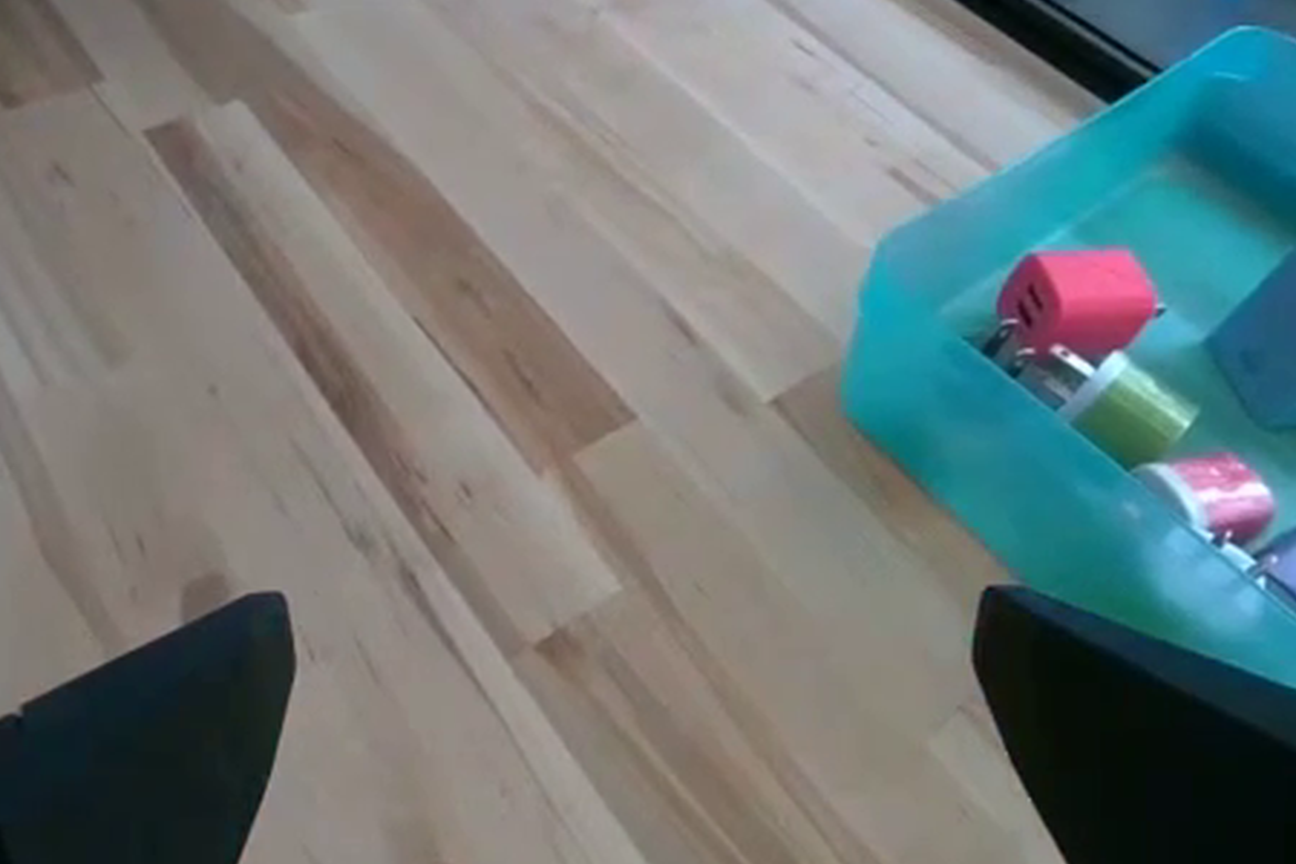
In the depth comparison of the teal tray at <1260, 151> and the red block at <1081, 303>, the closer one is the red block.
